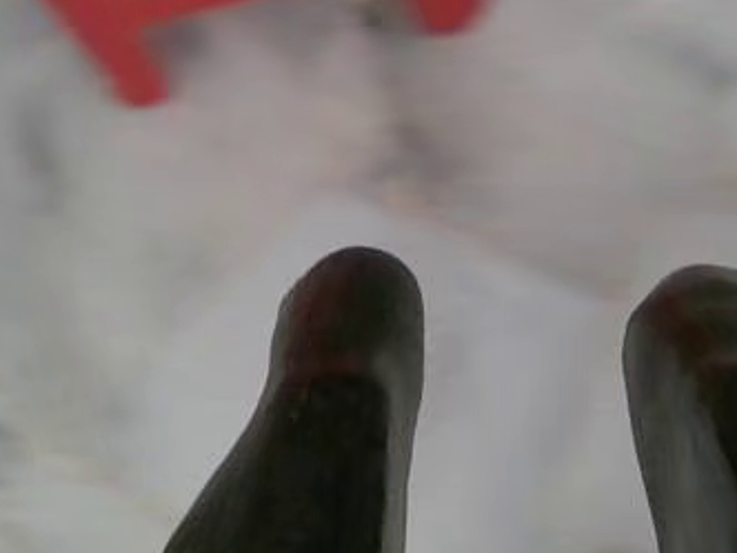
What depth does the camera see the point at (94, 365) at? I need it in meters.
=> about 0.768 meters
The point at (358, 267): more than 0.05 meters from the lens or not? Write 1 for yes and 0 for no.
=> 1
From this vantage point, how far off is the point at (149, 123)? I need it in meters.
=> about 0.807 meters
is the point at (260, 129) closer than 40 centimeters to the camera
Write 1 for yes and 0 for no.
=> 0
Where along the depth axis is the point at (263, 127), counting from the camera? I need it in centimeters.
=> about 78.1 centimeters
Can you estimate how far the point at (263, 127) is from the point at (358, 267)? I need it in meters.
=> about 0.701 meters
